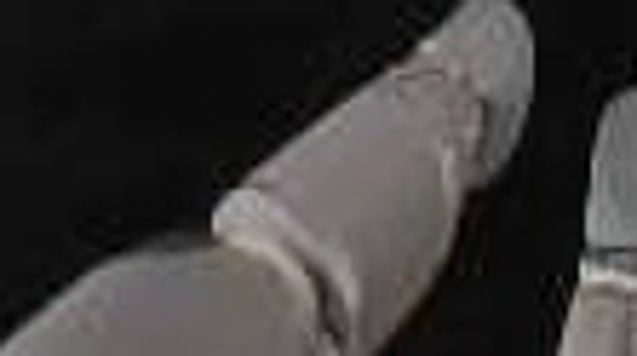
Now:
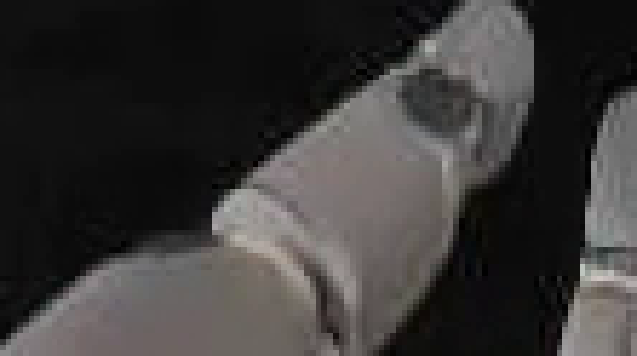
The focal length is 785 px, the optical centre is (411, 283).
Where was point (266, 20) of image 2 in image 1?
[280, 57]
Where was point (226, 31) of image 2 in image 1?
[240, 66]
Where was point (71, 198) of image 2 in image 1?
[80, 223]
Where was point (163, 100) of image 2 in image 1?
[175, 131]
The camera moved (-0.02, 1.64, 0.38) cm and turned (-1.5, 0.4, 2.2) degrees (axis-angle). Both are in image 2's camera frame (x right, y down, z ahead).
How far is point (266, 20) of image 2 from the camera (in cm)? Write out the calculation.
Match in image 1: (280, 57)
Lens distortion: too large to triangulate
Estimated depth ≈ 85.2 cm
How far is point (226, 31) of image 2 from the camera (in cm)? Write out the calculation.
Match in image 1: (240, 66)
Lens distortion: too large to triangulate
Estimated depth ≈ 86.9 cm
